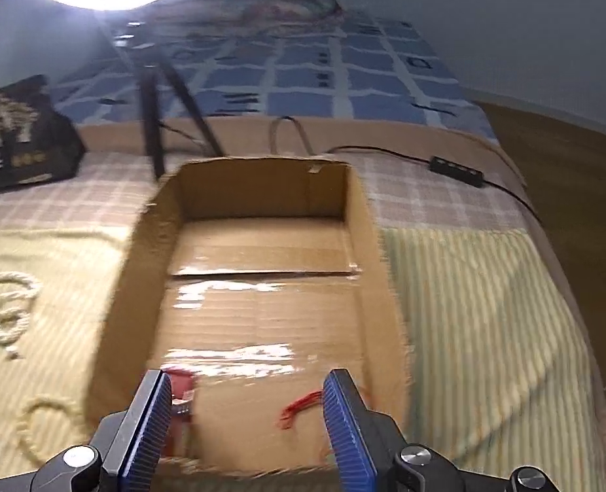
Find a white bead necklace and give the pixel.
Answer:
(0,305)

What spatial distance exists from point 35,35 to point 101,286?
87.8 centimetres

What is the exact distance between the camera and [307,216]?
38.5 cm

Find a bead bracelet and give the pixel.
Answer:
(42, 426)

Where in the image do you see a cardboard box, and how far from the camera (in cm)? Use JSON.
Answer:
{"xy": [377, 259], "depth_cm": 27.7}

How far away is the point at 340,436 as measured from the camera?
0.090m

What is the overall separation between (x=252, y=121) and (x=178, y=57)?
49.8cm

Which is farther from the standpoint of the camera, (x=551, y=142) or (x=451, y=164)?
(x=551, y=142)

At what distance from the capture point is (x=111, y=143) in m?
0.527

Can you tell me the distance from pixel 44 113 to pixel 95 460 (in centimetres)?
48.5

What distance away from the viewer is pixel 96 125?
0.572m

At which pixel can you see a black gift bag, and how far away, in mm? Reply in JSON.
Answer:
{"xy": [6, 139], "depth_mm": 410}

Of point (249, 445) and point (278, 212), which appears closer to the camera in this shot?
point (249, 445)

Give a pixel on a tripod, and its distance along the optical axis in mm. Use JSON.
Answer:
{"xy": [158, 121], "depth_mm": 392}

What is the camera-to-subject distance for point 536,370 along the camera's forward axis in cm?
26.2

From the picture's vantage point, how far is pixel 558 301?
30.8cm

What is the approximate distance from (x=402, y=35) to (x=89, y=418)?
1276 mm

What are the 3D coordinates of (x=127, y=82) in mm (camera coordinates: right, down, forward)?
(-371, -368, 777)

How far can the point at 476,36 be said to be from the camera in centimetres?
138.7

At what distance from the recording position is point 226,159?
35.1 cm

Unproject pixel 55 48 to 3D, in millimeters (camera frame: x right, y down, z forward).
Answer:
(-645, -559, 853)

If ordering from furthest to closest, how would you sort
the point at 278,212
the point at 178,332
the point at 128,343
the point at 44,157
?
the point at 44,157
the point at 278,212
the point at 178,332
the point at 128,343

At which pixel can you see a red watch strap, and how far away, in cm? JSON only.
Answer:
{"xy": [180, 386], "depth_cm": 24.7}
